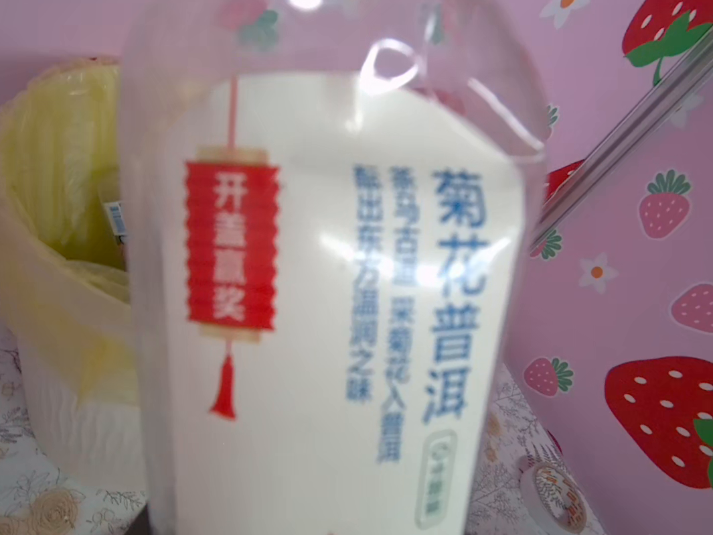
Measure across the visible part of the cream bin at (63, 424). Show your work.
True span: about 33.2 cm
Edge pixels: (42, 74), (67, 475)
Apparent span = sqrt((67 - 42)^2 + (475 - 74)^2) = 402 px
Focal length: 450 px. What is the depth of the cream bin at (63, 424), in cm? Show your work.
Distance from the camera = focal length * true span / apparent span = 450 * 33.2 / 402 = 37.2 cm
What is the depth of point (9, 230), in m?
0.233
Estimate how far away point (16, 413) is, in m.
0.454
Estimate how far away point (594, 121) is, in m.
0.690
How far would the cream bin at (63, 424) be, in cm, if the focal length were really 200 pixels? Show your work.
Distance from the camera = focal length * true span / apparent span = 200 * 33.2 / 402 = 16.5 cm
